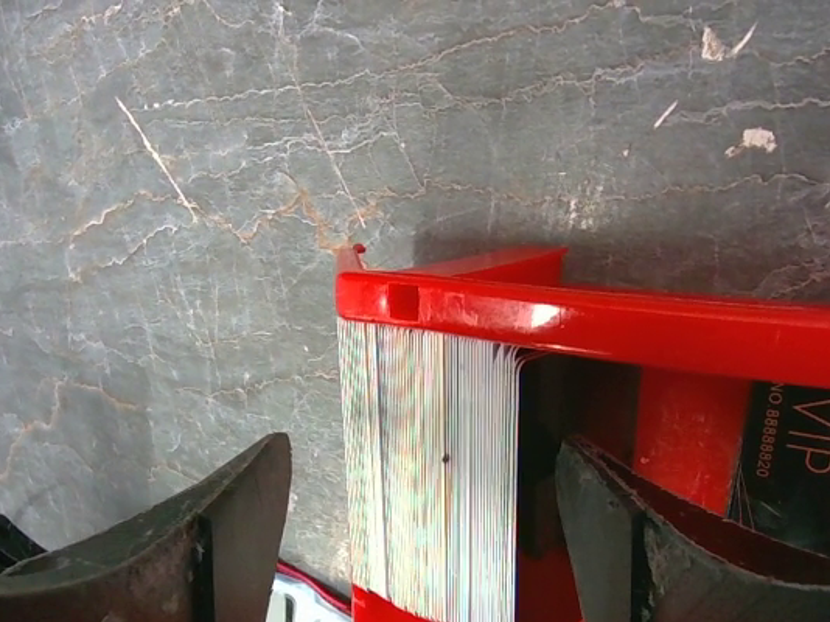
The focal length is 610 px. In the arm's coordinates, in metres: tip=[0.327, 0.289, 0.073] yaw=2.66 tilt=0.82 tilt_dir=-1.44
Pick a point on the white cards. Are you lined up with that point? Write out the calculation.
White cards: at (432, 482)
Going straight down, the gripper lands at: (428, 443)
Offset right in the image ~ 0.001 m
Offset up in the image ~ -0.011 m
Image right, in the arm's axes = (cos(yaw), sin(yaw)) = (cos(2.66), sin(2.66)) = (-0.886, 0.463)
Image up, in the arm's axes = (-sin(yaw), cos(yaw)) = (-0.463, -0.886)
Move = offset right * image right + offset up * image up = 0.001 * (-0.886, 0.463) + (-0.011) * (-0.463, -0.886) = (0.004, 0.010) m
Goal = tip + move = (0.327, 0.289) + (0.004, 0.010) = (0.331, 0.299) m
Distance to move = sqrt(0.004**2 + 0.010**2) = 0.011 m
Lined up (within 0.02 m)? 0.011 < 0.02, so yes
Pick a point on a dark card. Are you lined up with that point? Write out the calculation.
Dark card: at (824, 451)
Going straight down, the gripper lands at: (428, 443)
Offset right in the image ~ 0.085 m
Offset up in the image ~ 0.002 m
Image right, in the arm's axes = (cos(yaw), sin(yaw)) = (cos(2.66), sin(2.66)) = (-0.886, 0.463)
Image up, in the arm's axes = (-sin(yaw), cos(yaw)) = (-0.463, -0.886)
Move = offset right * image right + offset up * image up = 0.085 * (-0.886, 0.463) + 0.002 * (-0.463, -0.886) = (-0.076, 0.038) m
Goal = tip + move = (0.327, 0.289) + (-0.076, 0.038) = (0.251, 0.327) m
Distance to move = sqrt((-0.076)**2 + 0.038**2) = 0.085 m
Lined up (within 0.02 m)? 0.085 >= 0.02, so no
